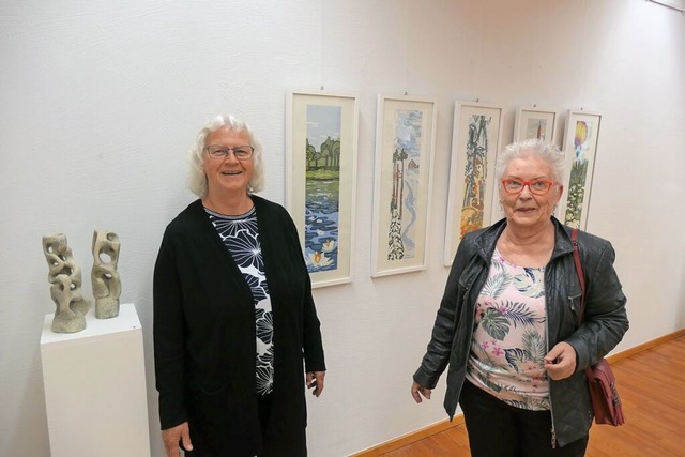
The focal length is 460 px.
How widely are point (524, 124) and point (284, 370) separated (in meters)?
2.01

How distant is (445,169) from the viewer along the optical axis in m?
2.48

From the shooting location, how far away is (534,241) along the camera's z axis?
1.49 m

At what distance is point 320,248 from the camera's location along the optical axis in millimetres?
2113

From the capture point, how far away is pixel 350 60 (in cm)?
207

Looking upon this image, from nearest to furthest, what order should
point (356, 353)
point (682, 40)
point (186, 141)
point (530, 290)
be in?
point (530, 290) → point (186, 141) → point (356, 353) → point (682, 40)

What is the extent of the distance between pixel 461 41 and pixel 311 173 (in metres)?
1.12

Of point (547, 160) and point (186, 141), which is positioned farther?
point (186, 141)

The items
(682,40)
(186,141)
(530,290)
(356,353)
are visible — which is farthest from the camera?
(682,40)

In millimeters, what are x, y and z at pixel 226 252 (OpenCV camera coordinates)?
(-368, 75, 1464)

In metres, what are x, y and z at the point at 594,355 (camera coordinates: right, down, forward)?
(0.75, 0.38, 1.37)

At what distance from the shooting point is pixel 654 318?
3.90m

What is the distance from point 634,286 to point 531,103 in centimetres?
191

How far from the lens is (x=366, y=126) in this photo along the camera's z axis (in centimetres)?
216

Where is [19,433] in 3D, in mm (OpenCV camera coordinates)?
(-1130, 720, 1618)

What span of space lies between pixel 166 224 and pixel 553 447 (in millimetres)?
1540

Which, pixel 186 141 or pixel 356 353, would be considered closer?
pixel 186 141

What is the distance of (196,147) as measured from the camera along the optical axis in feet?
5.08

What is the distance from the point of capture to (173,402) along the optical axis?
4.76 feet

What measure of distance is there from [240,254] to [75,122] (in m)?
0.72

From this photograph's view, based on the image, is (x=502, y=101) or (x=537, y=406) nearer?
(x=537, y=406)

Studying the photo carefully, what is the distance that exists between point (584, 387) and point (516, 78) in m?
1.83

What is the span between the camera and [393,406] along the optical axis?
8.36 feet
